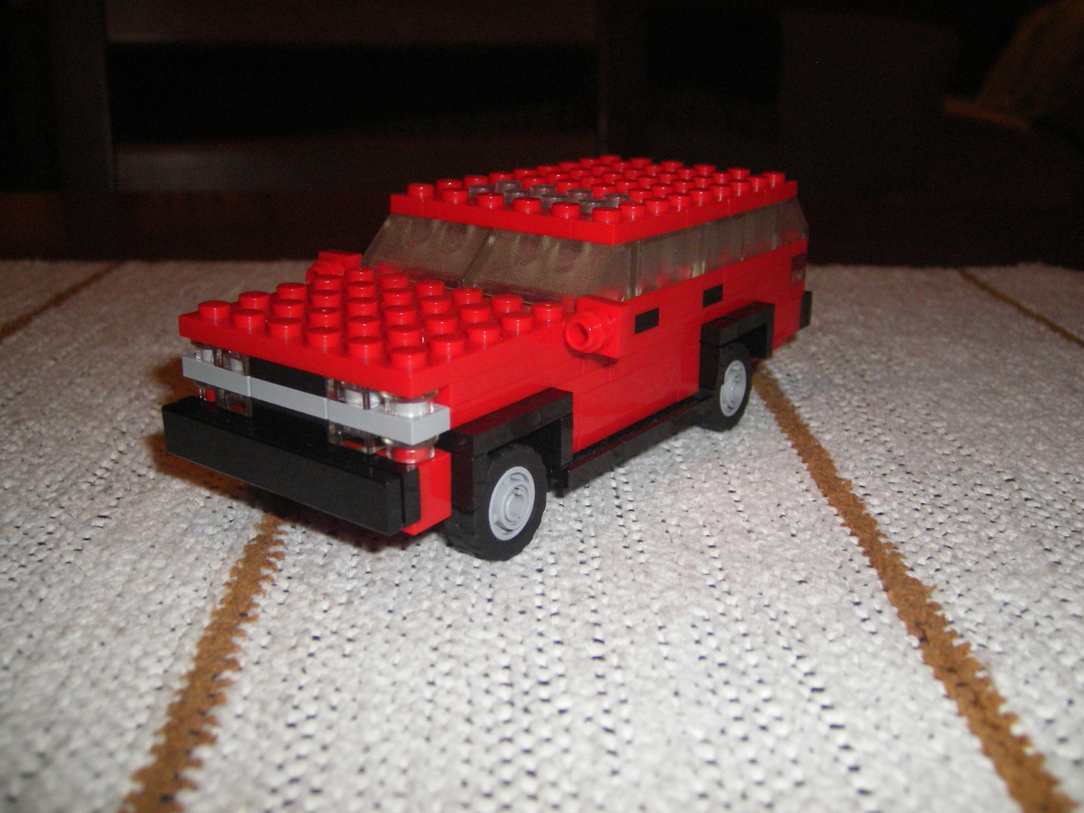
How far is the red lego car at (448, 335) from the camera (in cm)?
20.6
